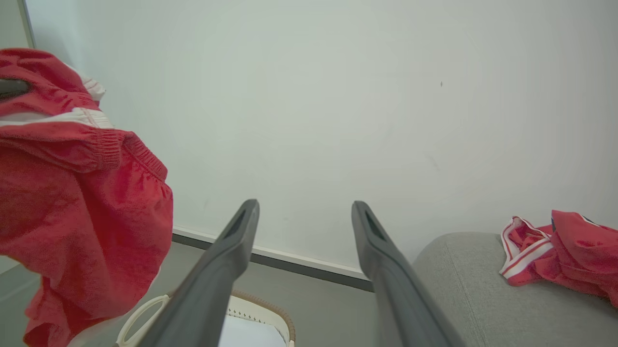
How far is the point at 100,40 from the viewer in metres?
0.643

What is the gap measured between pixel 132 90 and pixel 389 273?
0.882 m

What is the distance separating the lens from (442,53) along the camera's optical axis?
45.2cm

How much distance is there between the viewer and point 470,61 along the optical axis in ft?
1.458

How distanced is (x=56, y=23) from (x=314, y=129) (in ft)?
2.873

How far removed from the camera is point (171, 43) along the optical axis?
59.3 cm

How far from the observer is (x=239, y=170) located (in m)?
0.688

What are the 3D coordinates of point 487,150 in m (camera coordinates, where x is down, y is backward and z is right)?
(-0.092, -0.495, 0.390)

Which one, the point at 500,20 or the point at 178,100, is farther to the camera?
the point at 178,100

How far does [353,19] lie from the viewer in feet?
1.544

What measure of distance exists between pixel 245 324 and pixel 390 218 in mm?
436

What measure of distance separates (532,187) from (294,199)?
1.862ft

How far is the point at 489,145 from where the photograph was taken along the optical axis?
49.0 cm

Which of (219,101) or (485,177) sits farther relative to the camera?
(219,101)

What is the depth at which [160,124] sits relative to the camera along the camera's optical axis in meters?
0.701

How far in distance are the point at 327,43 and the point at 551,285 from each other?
0.570 m

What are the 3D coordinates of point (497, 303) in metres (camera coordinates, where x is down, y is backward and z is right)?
(0.144, -0.290, 0.245)

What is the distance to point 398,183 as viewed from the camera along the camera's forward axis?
577 millimetres

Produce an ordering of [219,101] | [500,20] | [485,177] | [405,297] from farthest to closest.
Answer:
1. [219,101]
2. [485,177]
3. [500,20]
4. [405,297]

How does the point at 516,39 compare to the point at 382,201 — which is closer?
the point at 516,39

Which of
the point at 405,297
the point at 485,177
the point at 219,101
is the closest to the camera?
the point at 405,297

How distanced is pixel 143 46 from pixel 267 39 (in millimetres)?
369

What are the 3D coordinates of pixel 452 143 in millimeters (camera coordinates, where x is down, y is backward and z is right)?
(-108, -509, 320)
